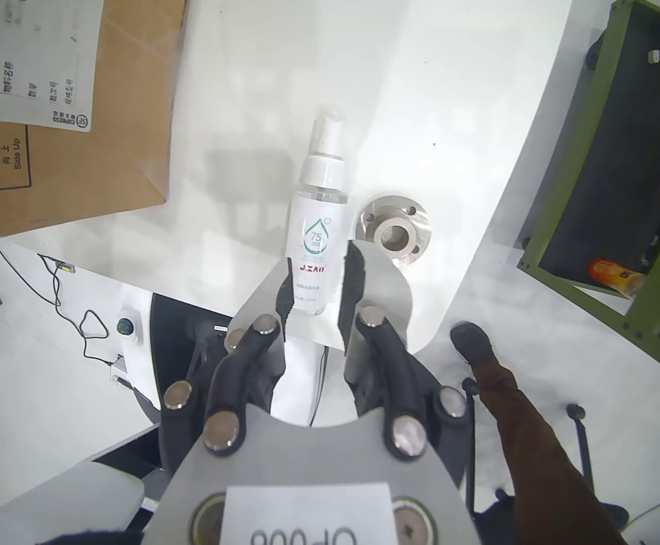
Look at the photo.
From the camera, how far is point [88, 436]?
1526 millimetres
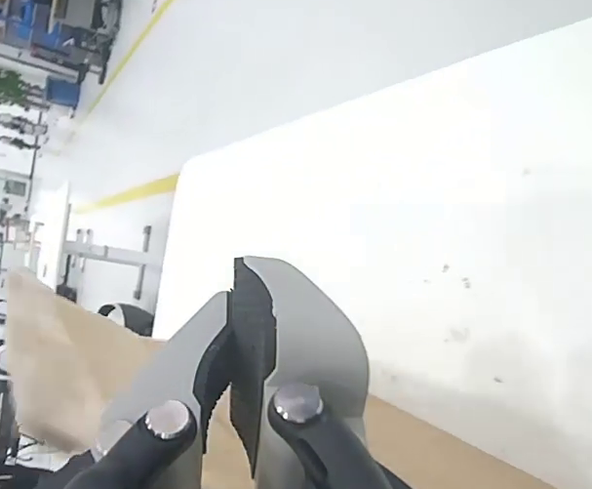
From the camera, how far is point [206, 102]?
2494 millimetres
